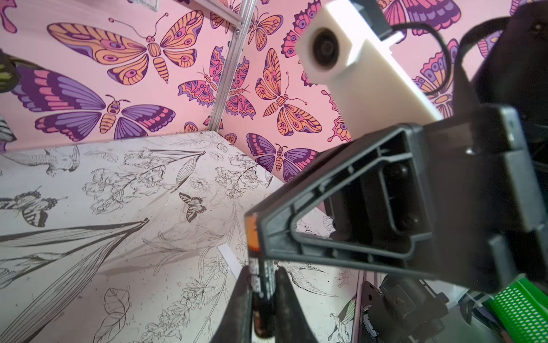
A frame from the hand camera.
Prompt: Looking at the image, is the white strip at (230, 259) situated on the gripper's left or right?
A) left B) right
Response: A)

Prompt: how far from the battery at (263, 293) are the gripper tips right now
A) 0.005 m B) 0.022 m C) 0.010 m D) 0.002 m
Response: B)

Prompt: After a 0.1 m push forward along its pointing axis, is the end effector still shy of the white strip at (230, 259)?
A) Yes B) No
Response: A)

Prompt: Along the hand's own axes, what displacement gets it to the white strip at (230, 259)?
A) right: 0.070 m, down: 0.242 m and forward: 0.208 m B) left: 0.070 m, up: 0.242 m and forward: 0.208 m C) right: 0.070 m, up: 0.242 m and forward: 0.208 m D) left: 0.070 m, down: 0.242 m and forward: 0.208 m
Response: D)

